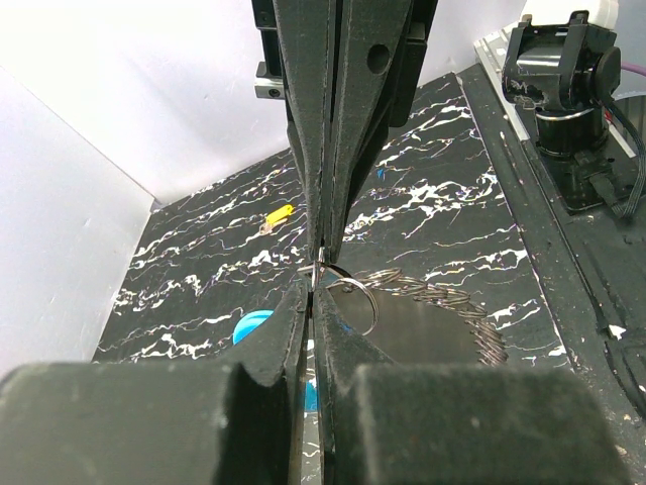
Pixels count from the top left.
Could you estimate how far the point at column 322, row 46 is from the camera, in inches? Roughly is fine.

5

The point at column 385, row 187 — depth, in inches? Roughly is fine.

22

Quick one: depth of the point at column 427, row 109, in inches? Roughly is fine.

24

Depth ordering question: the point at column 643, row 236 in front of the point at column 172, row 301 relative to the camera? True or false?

True

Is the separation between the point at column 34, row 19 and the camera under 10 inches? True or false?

False

